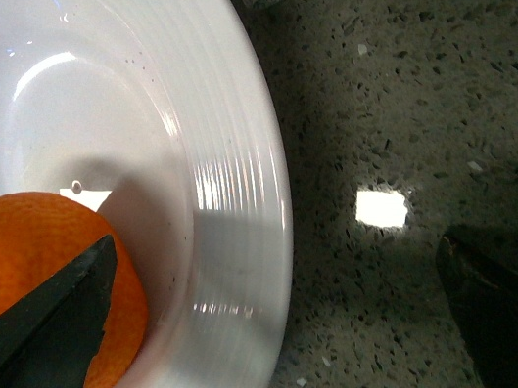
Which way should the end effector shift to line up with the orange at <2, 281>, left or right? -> left
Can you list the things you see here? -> Orange round object, white plate, speckled countertop, dark gripper fingers
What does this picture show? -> A close-up of a round orange object on a white dish, resting on a dark speckled counter, with dark gripper fingers at the edges.
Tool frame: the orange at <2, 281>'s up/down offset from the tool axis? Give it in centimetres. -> down 0.9cm
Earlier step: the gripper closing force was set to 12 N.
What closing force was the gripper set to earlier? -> 12 N
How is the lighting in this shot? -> It is somewhat dim, with bright reflections on the shiny surfaces.
